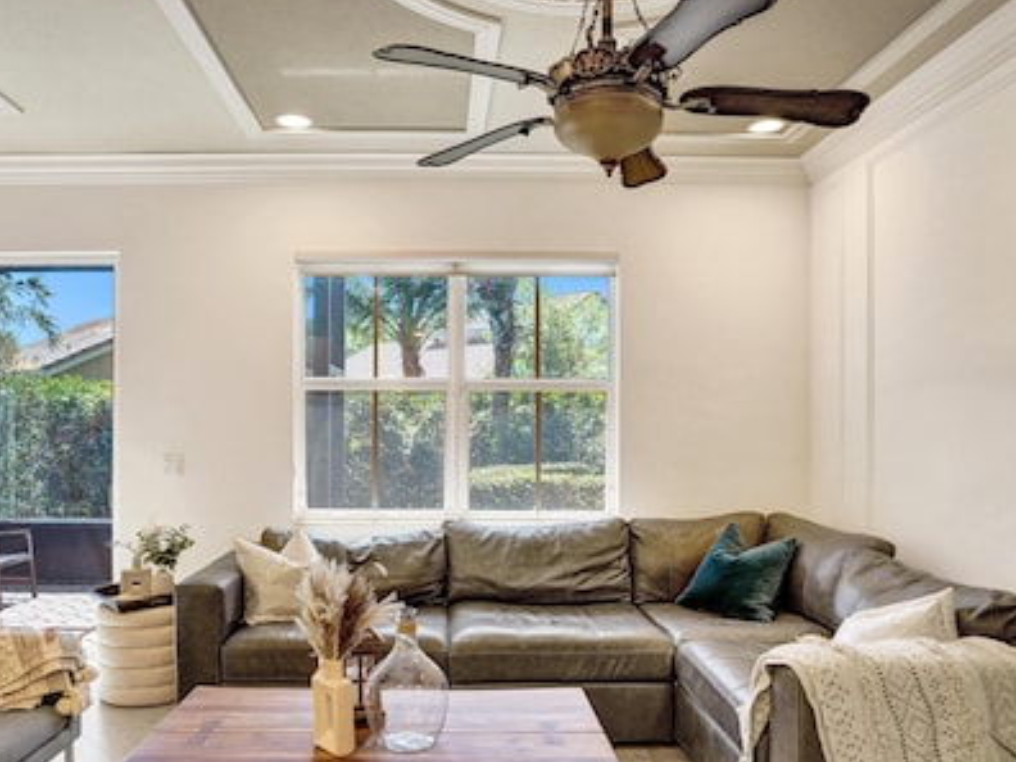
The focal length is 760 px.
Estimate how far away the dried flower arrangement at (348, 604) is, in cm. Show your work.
Opposite edges: (319, 557), (319, 664)
True span ≈ 29.8 cm
Span in the image = 664 - 557 = 107 px
Depth = focal length × true span / span in the image = 760 × 29.8 / 107 = 211.7 cm
